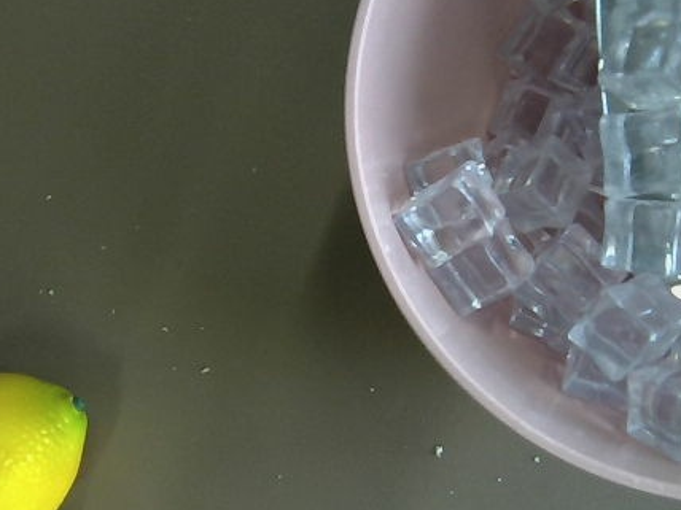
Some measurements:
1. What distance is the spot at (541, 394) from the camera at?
Roughly 222 millimetres from the viewpoint.
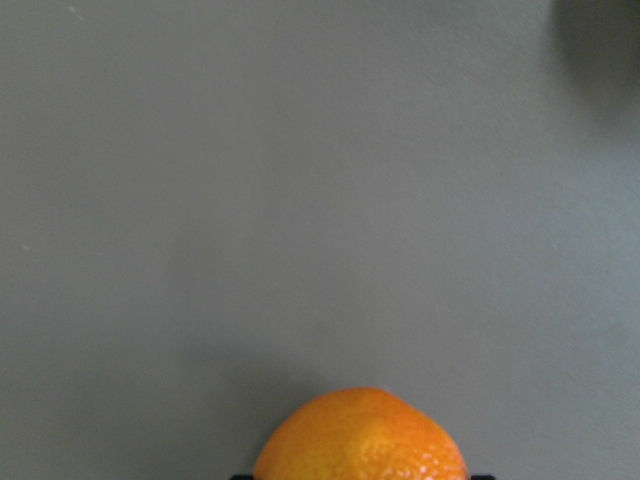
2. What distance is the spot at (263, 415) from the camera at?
Roughly 190 millimetres from the viewpoint.
